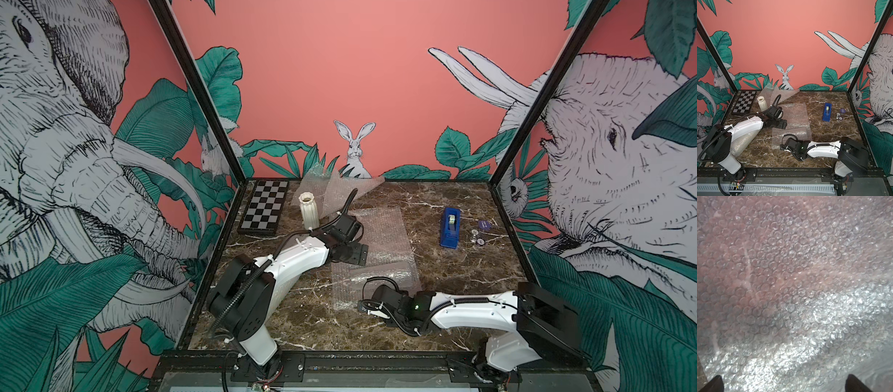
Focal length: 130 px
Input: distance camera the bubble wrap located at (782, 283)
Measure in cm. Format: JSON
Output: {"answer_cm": 16.2}
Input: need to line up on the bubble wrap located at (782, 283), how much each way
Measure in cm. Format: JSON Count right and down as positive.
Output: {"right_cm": -0.2, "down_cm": -3.8}
